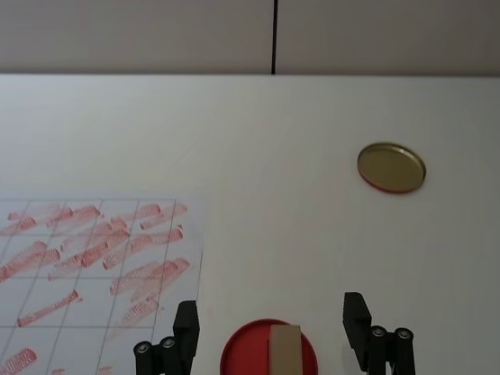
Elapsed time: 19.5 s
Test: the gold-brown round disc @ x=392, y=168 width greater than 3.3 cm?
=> Yep
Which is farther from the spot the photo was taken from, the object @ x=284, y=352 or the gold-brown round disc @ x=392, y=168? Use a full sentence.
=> Looking at the object @ x=284, y=352 and the gold-brown round disc @ x=392, y=168, the one further back is the gold-brown round disc.
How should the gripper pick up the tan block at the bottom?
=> Grip it gently by its long sides
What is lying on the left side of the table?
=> Paper with a grid and red marks
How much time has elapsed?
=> The elapsed time is 19.5 seconds.
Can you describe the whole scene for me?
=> A white table is seen from above, with two black gripper fingers reaching in from the bottom edge. There is a gridded sheet covered in red marks, a round metal lid, and a red round object with a tan block on it. A pale surface with a dark vertical line is visible behind the table.
